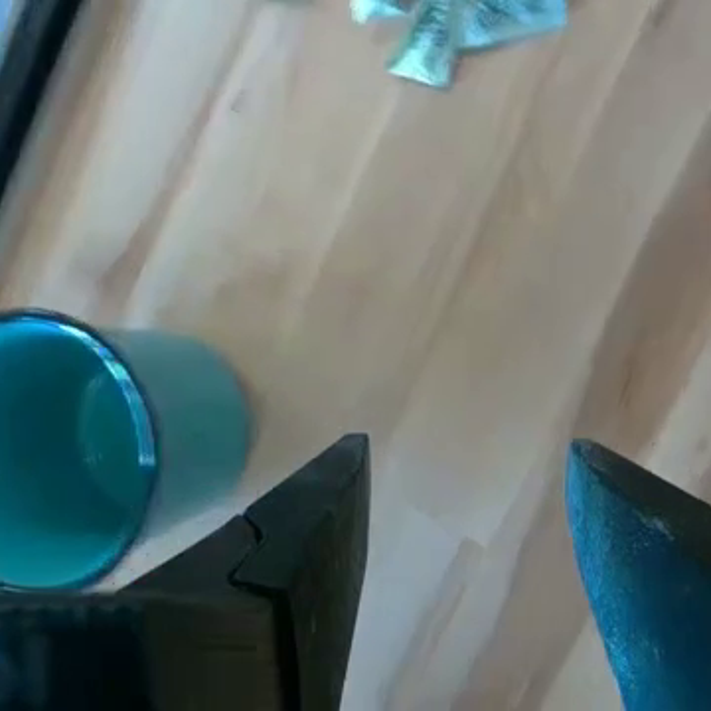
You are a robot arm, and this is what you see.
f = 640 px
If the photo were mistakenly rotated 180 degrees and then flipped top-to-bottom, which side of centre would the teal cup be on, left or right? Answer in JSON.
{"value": "right"}
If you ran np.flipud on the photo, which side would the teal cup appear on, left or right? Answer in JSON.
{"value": "left"}
